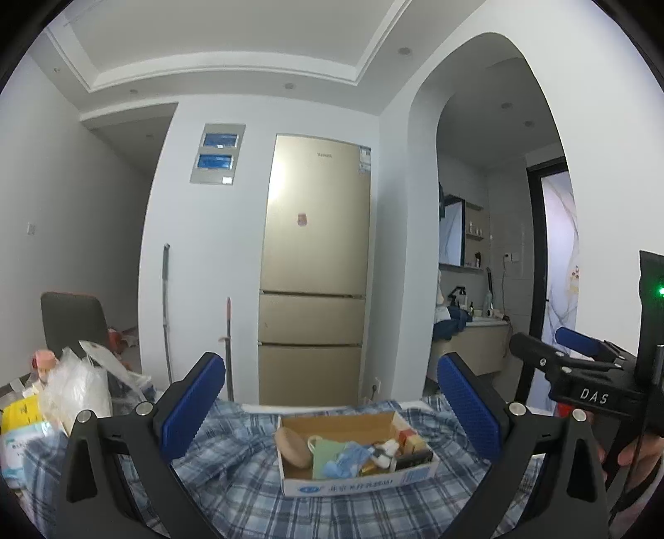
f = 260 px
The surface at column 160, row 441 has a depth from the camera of 55 millimeters.
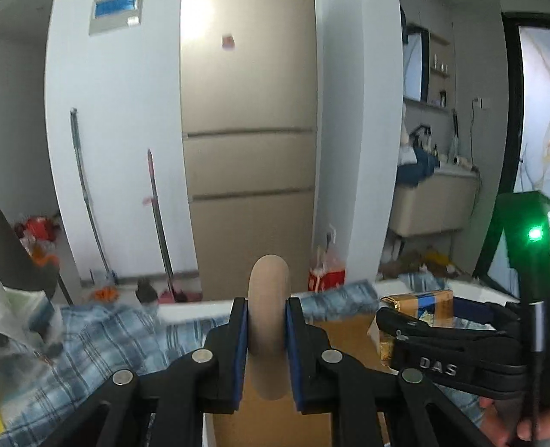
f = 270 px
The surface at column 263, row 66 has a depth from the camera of 855 millimeters.
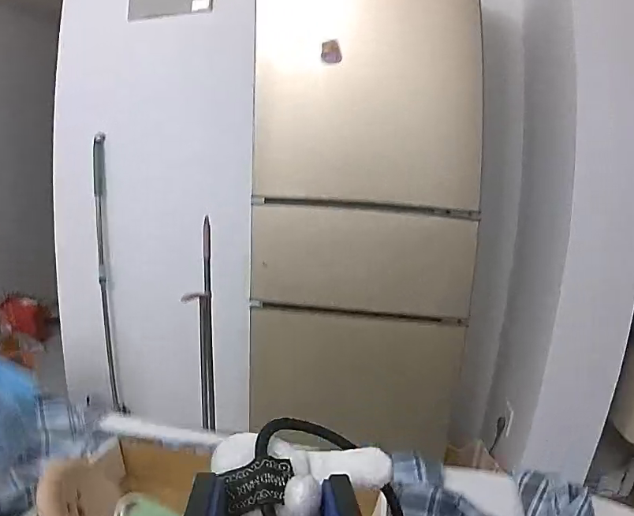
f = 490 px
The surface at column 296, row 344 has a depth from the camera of 1148 millimeters.
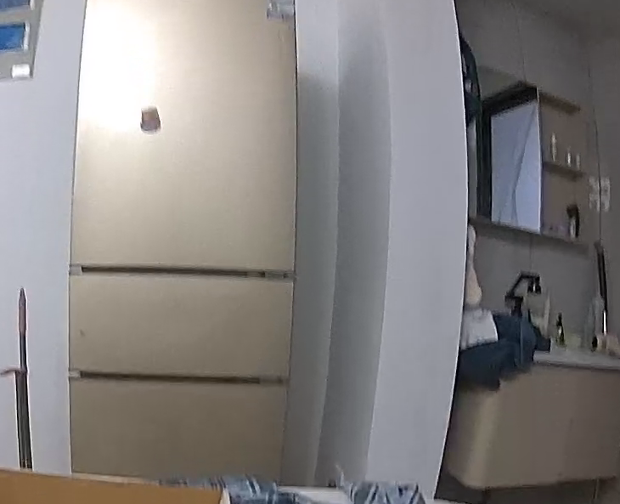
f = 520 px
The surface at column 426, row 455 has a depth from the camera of 1375 millimeters.
